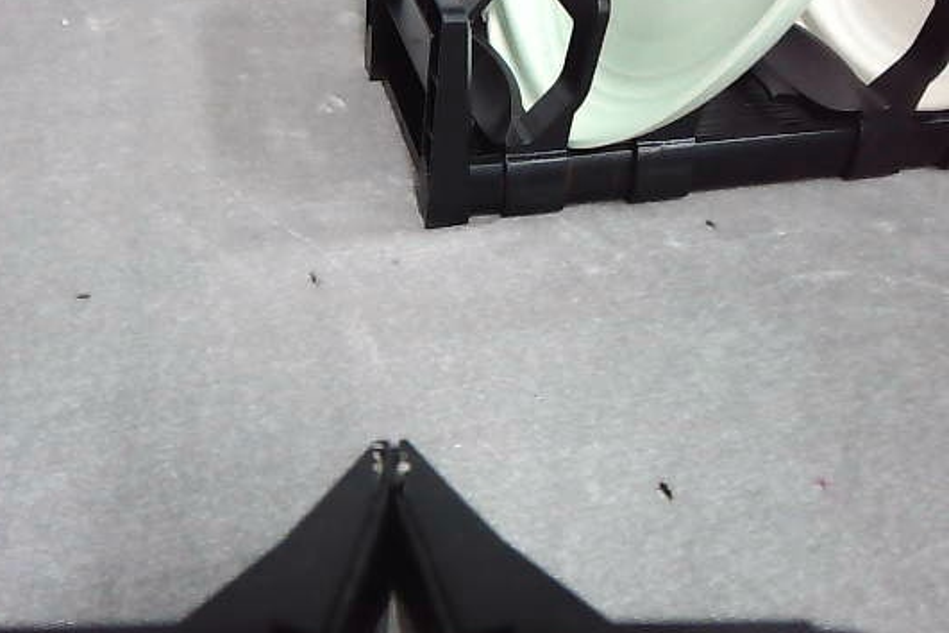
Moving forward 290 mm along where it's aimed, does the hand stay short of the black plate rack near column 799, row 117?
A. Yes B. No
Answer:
B
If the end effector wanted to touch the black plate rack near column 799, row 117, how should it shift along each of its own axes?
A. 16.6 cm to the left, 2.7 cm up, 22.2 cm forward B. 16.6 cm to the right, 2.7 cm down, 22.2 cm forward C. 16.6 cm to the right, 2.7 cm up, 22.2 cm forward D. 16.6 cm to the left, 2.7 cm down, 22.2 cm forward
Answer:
C
